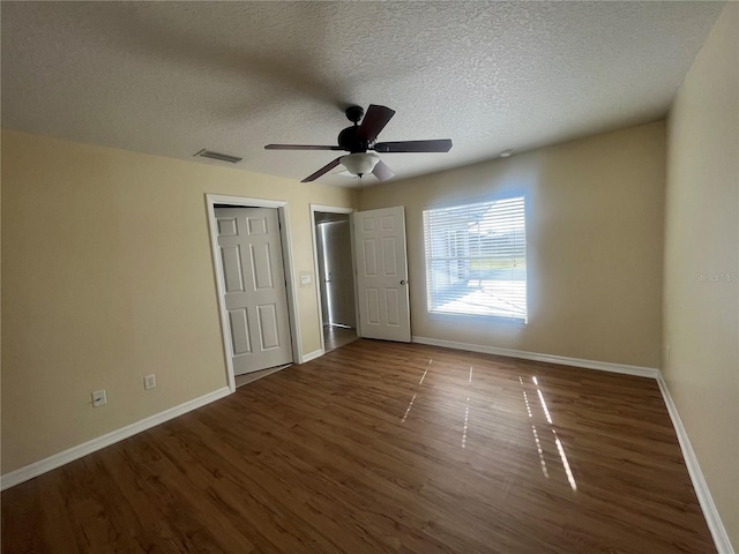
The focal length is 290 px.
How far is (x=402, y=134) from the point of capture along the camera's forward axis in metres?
2.47

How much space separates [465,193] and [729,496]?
313cm

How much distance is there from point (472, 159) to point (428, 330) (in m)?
2.32

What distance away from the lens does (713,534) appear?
4.25 ft

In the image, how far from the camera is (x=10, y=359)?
193 centimetres

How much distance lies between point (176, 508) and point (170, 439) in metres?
0.84

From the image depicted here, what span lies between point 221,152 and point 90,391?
2218 millimetres

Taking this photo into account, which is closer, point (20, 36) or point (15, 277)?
point (20, 36)

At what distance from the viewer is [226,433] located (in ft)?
7.78

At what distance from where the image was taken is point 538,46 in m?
1.48

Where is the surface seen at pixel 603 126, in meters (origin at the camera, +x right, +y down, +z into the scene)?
(2.11, -1.36, 2.61)

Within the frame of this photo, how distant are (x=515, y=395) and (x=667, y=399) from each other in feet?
3.62

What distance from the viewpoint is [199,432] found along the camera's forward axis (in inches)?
95.0

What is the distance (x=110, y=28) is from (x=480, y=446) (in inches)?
117

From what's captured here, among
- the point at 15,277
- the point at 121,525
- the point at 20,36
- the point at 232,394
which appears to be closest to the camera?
the point at 20,36

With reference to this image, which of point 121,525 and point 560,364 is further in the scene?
point 560,364

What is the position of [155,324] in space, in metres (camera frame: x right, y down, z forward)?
(-1.91, 0.43, 2.57)

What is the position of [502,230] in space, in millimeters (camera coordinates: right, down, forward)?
(1571, -551, 3408)

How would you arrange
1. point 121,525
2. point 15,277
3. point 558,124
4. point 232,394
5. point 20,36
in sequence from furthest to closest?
point 232,394 > point 558,124 > point 15,277 > point 121,525 > point 20,36

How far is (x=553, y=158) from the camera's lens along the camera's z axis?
3.04m

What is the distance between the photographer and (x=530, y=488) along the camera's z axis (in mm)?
1631

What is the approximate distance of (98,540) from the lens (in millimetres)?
1507
